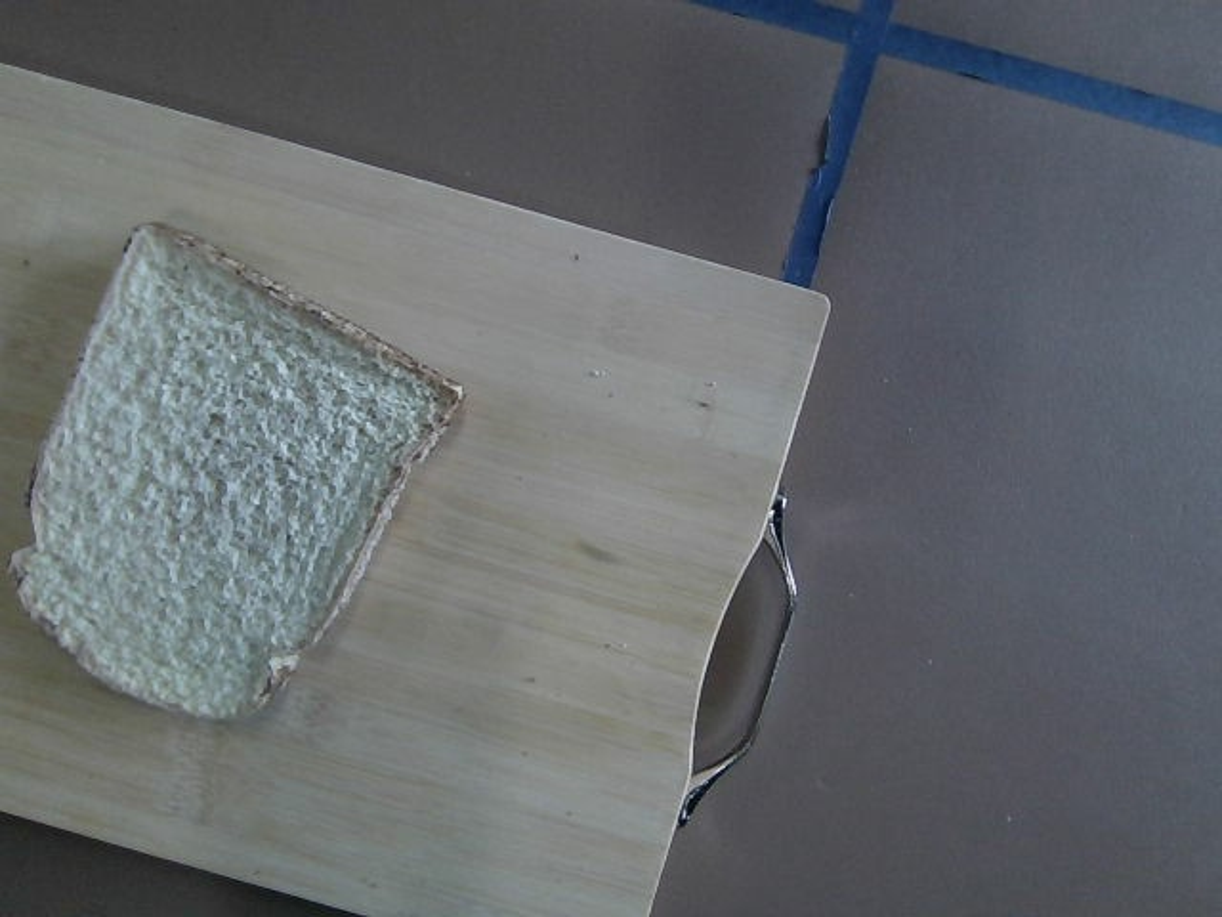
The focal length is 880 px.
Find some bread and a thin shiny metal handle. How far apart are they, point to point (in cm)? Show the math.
Bread: at (220, 497), depth ≈ 28.2 cm
Thin shiny metal handle: at (787, 602), depth ≈ 29.9 cm
Gap in the image plane ≈ 18.9 cm
Depth gap = 29.9 - 28.2 = 1.7 cm
Distance = sqrt(gap in the image plane^2 + depth gap^2) = sqrt(18.9^2 + 1.7^2) = 19.0 cm
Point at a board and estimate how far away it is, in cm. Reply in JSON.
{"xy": [575, 575], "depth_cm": 28.7}
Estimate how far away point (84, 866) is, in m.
0.309
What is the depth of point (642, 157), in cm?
28.7
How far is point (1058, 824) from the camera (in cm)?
30.5
